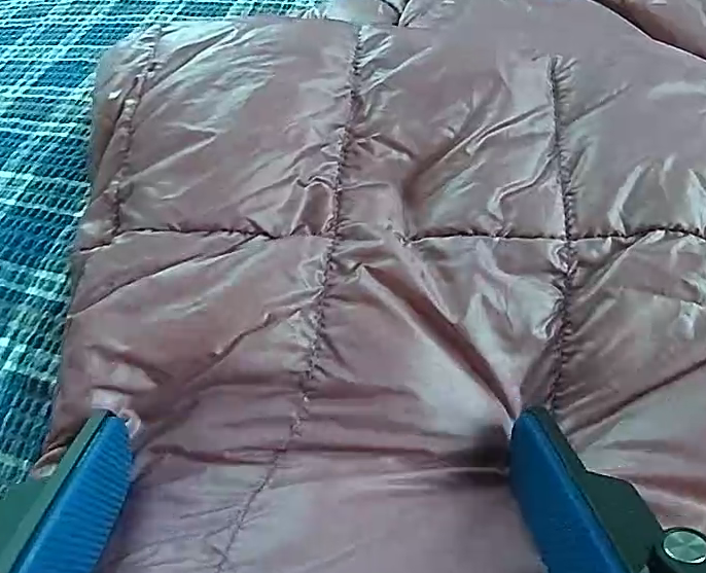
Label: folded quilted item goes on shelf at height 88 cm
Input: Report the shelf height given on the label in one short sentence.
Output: The label gives a shelf height of 88 cm.
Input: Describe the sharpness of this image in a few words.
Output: Somewhat soft, but mostly clear
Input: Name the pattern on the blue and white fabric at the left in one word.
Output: Plaid
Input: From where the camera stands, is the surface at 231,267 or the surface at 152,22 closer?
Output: The surface at 231,267
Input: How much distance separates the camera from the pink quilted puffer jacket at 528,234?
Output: 12.6 cm
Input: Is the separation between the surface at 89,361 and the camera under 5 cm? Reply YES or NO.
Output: NO
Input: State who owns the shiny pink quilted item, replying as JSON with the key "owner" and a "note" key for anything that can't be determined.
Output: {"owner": null, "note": "The photo can't tell who owns it."}
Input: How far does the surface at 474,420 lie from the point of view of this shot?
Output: 10.9 cm
